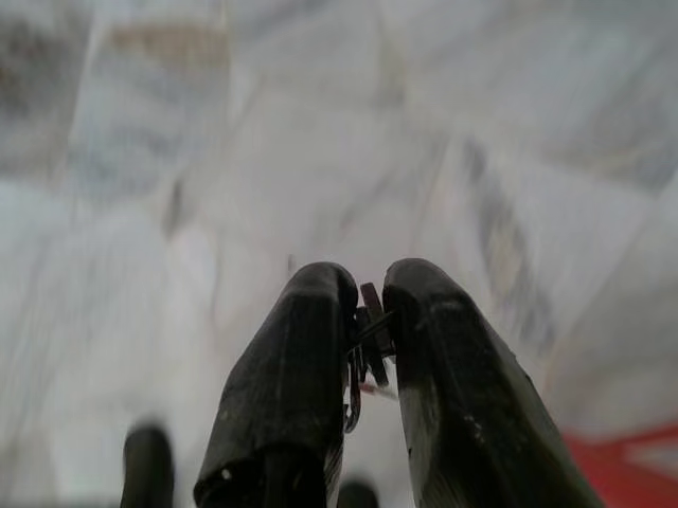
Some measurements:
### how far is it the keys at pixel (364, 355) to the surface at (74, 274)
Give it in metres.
about 0.822 metres

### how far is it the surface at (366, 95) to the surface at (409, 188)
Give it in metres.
about 0.224 metres

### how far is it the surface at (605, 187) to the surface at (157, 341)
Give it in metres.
about 0.836 metres

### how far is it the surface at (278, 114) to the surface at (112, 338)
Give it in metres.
about 0.505 metres

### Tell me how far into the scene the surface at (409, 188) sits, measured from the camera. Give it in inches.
about 30.1 inches

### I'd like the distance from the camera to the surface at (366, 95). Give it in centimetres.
about 84.5 centimetres

